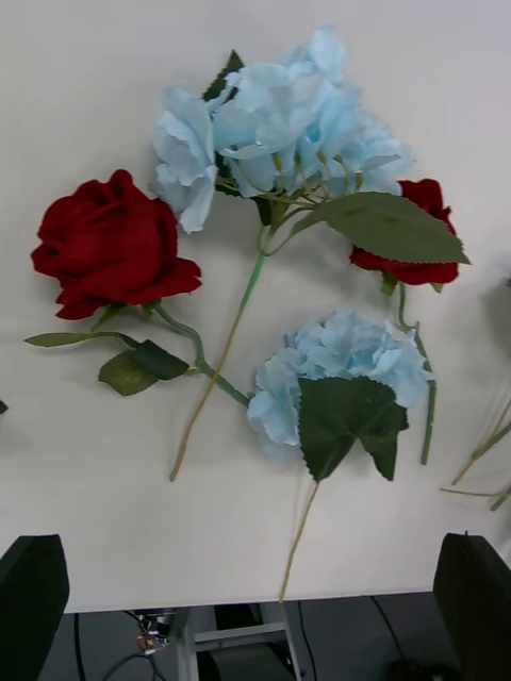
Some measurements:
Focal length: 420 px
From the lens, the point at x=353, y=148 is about 24 centimetres away.
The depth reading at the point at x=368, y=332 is 32 centimetres.
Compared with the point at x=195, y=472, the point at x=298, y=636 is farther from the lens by 126 centimetres.
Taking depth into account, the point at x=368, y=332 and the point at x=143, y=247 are 18 centimetres apart.
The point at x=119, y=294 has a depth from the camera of 24 centimetres.
